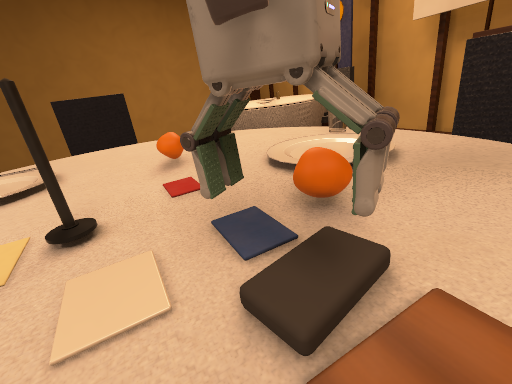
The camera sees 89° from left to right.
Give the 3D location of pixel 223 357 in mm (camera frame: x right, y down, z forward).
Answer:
(-25, 128, 202)

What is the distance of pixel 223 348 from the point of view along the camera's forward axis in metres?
0.209

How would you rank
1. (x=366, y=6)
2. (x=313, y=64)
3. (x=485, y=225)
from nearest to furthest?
(x=313, y=64) < (x=485, y=225) < (x=366, y=6)

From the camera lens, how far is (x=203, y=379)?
188 mm

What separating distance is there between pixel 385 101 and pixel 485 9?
52.89 inches

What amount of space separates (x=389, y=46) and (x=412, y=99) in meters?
0.779

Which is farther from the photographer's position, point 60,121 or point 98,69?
point 98,69

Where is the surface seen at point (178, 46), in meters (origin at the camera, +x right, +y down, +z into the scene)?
(-1.726, -3.240, 5.830)

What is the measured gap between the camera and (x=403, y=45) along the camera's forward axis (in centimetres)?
333.4

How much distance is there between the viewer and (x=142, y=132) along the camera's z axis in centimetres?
595.5

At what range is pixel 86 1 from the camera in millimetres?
4884

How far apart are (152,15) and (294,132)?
6.047 m

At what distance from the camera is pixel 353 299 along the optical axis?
22.0 cm

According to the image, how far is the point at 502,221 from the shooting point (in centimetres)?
32.0

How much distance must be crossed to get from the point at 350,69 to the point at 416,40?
0.997 metres

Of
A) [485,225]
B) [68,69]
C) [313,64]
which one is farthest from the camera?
[68,69]

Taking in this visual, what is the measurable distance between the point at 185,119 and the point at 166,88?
783 mm

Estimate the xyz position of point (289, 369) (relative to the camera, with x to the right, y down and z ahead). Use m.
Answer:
(0.024, 0.127, 0.188)

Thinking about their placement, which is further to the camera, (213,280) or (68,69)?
(68,69)

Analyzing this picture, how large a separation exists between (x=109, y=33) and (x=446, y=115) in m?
5.994

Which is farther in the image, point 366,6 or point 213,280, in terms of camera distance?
point 366,6

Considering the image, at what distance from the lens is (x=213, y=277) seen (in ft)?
0.951

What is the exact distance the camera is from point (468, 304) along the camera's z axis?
0.675ft
